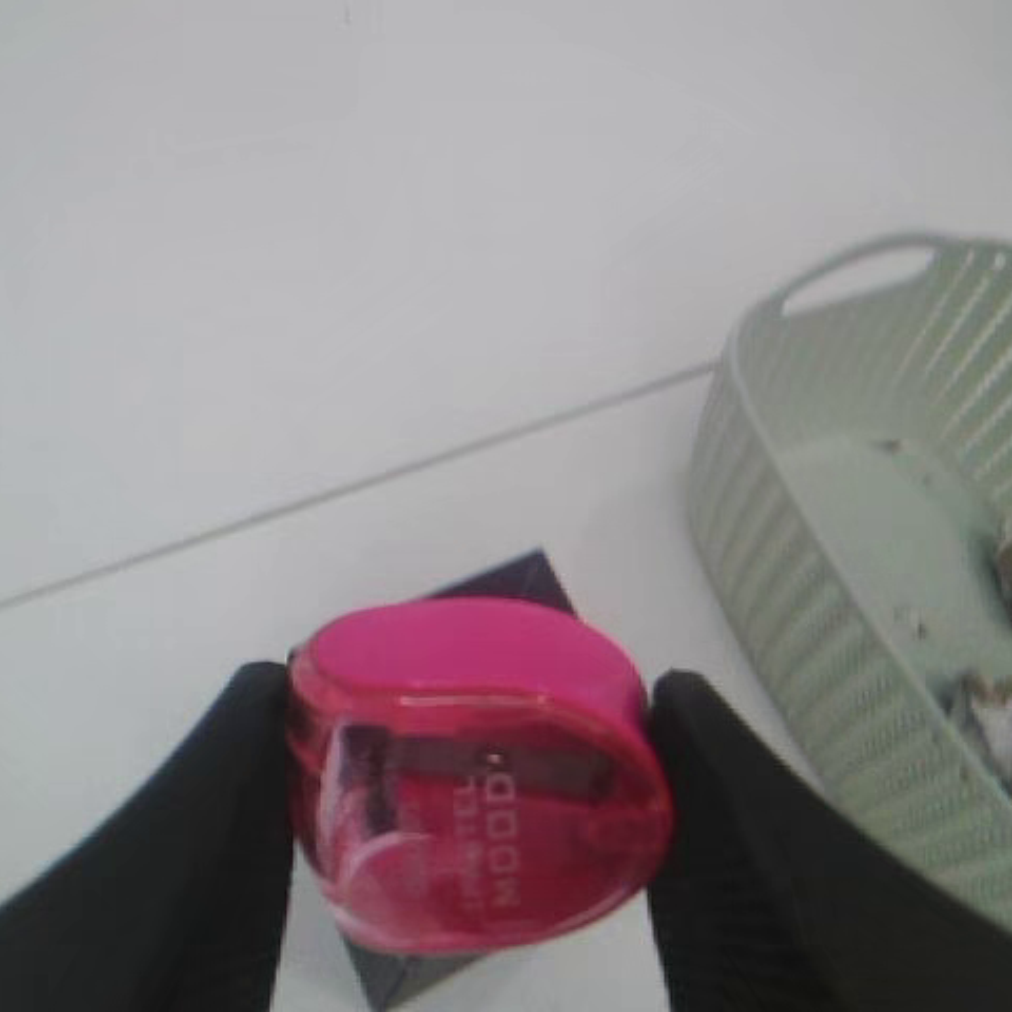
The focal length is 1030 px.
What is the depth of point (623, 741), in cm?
10.1
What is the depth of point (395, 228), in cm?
45.1
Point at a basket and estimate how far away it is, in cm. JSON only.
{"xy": [791, 549], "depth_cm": 31.0}
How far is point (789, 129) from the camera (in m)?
0.518
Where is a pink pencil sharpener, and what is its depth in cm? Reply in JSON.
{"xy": [473, 770], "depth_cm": 10.3}
